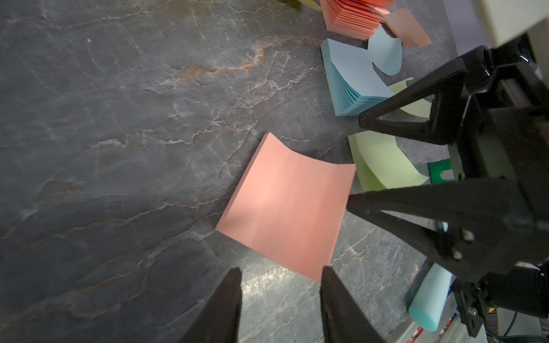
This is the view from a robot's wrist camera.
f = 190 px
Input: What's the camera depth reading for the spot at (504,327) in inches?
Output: 12.6
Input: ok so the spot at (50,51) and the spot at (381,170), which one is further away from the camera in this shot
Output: spot at (381,170)
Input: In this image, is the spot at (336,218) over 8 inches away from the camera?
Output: no
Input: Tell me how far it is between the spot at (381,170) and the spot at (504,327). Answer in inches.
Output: 15.3
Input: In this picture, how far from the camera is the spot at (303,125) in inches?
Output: 7.0
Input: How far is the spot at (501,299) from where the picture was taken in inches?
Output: 11.0
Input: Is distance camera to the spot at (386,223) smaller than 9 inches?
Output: yes
